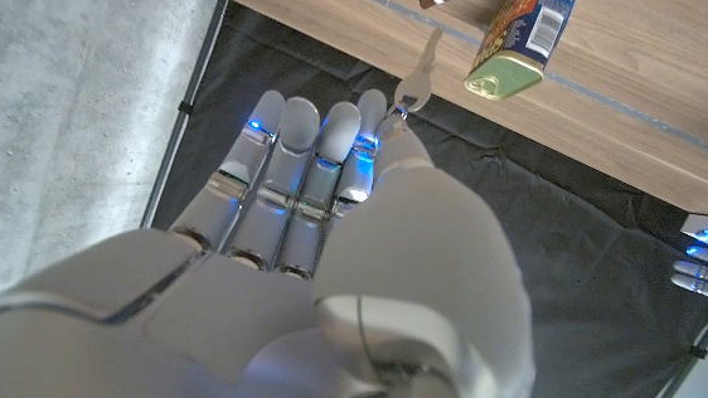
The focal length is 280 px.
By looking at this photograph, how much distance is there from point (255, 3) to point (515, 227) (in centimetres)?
81.5

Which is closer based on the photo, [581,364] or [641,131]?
[641,131]

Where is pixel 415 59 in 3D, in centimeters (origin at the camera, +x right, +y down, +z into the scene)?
(11.9, -25.3, 56.0)

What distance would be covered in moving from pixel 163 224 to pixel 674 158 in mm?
1085

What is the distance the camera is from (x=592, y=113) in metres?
0.472

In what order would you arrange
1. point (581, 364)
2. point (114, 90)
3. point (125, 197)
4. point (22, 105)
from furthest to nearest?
point (581, 364) > point (125, 197) > point (114, 90) > point (22, 105)

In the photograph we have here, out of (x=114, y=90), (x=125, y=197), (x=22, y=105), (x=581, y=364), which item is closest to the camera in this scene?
(x=22, y=105)

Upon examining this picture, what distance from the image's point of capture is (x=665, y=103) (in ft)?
1.238

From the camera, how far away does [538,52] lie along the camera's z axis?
0.908 ft

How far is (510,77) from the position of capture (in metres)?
0.306

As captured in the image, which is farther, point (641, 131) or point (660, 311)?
point (660, 311)

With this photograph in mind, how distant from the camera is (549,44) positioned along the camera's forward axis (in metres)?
0.277

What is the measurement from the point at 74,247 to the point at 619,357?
144.4cm

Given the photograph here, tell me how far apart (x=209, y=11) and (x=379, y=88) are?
1.655ft

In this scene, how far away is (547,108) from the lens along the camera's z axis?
52.1 centimetres

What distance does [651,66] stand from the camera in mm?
331

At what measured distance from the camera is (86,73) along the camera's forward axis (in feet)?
1.706

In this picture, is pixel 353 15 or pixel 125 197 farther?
pixel 125 197

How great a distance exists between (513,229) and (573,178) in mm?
187

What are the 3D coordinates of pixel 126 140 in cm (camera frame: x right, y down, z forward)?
(-55.9, -13.3, 66.3)

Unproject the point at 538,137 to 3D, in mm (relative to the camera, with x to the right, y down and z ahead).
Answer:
(417, -128, 655)

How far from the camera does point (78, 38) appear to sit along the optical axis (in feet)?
1.598

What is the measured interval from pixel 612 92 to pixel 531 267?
496 millimetres
